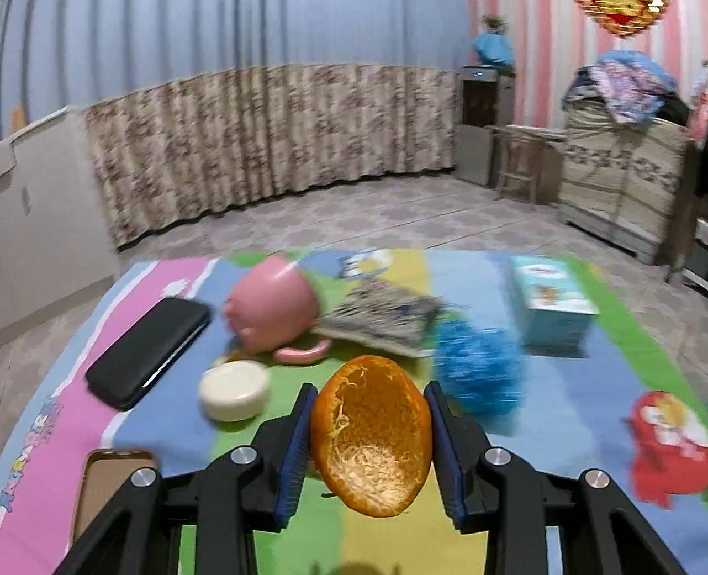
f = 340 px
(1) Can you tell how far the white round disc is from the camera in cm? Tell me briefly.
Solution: 23.6 cm, roughly.
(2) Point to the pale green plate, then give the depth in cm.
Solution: I don't see the pale green plate anywhere in the frame.
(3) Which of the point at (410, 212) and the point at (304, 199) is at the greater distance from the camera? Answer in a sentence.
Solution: The point at (304, 199) is the farther one.
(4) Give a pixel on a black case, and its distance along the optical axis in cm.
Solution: (147, 351), 28.9 cm
